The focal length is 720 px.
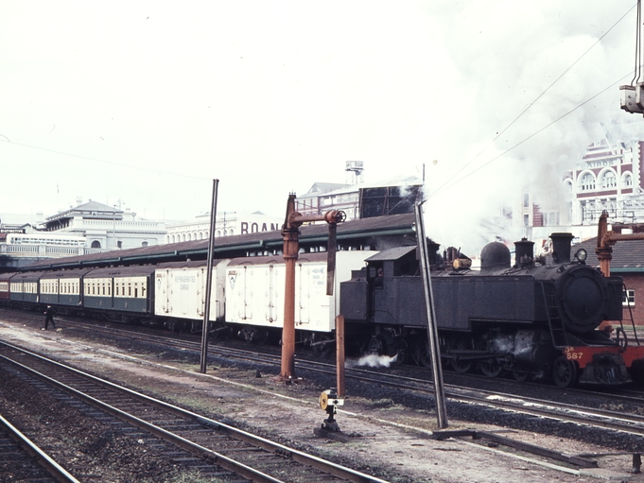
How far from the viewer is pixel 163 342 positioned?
29.2 meters

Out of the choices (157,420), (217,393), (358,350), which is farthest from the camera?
(358,350)

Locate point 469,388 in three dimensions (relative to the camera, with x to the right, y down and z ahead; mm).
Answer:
(3298, 3277, 16014)

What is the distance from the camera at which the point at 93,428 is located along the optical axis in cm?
1172

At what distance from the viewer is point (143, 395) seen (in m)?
14.7

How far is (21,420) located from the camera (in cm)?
1275

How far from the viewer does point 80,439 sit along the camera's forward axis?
11003 mm

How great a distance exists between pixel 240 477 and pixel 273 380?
8637 millimetres

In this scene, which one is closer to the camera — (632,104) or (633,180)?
(632,104)

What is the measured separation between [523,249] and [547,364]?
2887mm

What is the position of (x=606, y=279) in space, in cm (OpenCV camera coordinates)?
(681, 91, 1705)

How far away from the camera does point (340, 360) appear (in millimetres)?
14126

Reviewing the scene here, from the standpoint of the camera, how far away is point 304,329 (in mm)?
23557

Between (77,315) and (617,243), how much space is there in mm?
36552

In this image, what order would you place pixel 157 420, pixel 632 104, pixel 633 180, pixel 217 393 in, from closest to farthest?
pixel 632 104
pixel 157 420
pixel 217 393
pixel 633 180

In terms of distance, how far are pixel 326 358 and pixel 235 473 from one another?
1436cm

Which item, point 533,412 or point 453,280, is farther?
point 453,280

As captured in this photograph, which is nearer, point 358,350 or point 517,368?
point 517,368

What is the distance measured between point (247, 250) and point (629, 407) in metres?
23.4

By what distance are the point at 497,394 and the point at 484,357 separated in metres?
2.62

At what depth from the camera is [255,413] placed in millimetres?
13087

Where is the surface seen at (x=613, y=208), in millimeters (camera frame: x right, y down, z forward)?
(26366, -2993, 64419)

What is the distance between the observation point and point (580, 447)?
10.2 m
